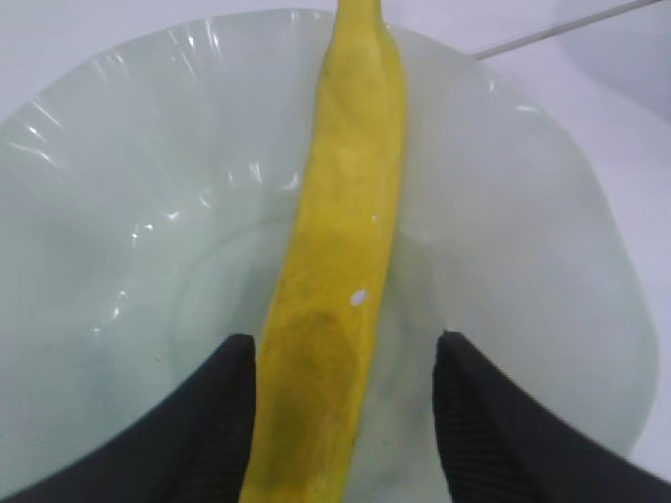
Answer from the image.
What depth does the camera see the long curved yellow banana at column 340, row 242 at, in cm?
17.1 centimeters
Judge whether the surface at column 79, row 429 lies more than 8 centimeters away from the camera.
yes
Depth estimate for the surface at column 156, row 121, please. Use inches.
7.7 inches
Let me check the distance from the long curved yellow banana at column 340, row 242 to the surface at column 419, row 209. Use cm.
4.8 centimeters
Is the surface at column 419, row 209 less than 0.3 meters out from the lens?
yes
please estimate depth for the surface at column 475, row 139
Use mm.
190 millimeters
